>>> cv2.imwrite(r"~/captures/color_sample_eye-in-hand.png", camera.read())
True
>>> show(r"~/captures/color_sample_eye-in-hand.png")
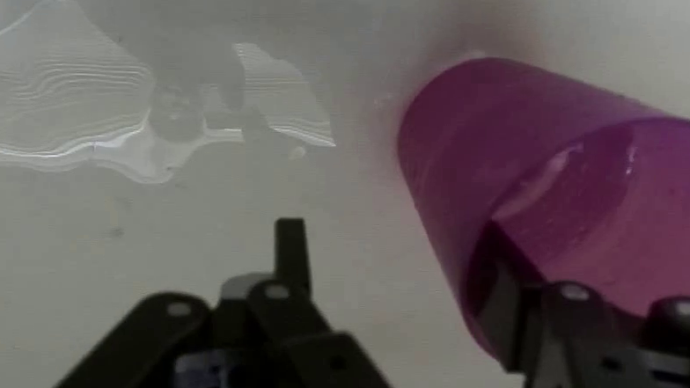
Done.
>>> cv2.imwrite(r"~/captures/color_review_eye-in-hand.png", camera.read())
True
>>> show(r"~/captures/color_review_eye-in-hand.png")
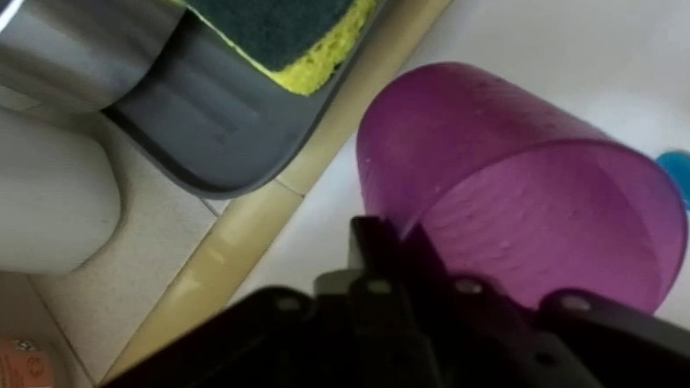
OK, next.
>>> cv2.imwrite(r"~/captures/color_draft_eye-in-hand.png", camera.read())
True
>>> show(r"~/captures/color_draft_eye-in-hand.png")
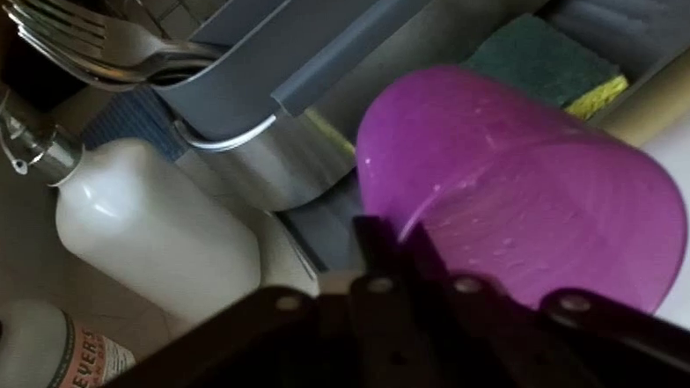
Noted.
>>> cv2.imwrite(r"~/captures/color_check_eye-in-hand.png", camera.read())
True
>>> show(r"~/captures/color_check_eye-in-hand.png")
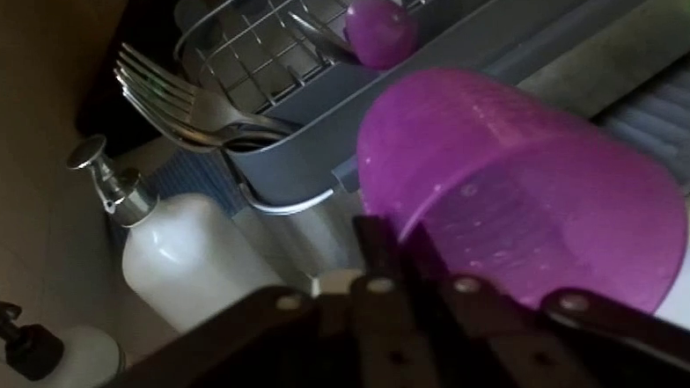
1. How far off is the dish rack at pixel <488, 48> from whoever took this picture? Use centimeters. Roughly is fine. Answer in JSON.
{"result_cm": 37}
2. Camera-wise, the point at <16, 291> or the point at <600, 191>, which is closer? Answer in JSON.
{"result": "point at <600, 191>"}
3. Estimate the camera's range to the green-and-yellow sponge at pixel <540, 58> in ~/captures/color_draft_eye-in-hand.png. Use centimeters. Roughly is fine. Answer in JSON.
{"result_cm": 33}
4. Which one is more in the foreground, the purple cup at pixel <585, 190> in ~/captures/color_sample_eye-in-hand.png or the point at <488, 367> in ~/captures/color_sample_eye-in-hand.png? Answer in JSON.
{"result": "purple cup at pixel <585, 190> in ~/captures/color_sample_eye-in-hand.png"}
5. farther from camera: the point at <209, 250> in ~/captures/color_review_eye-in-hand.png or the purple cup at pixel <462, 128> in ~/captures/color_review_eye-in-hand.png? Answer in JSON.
{"result": "point at <209, 250> in ~/captures/color_review_eye-in-hand.png"}
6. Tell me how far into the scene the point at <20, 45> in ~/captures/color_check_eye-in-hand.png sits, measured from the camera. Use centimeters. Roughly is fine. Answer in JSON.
{"result_cm": 73}
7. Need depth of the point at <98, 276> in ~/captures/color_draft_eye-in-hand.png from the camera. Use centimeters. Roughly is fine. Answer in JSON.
{"result_cm": 51}
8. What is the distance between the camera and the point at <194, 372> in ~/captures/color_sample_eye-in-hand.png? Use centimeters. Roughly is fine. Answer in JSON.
{"result_cm": 11}
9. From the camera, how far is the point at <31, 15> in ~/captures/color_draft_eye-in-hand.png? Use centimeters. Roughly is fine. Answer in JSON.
{"result_cm": 29}
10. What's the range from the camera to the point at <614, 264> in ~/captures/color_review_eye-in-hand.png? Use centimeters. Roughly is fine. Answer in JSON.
{"result_cm": 19}
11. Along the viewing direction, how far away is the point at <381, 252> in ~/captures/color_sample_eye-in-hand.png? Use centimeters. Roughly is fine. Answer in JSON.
{"result_cm": 25}
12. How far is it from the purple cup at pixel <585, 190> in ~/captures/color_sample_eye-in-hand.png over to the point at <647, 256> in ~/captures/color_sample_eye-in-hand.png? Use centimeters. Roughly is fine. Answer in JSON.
{"result_cm": 3}
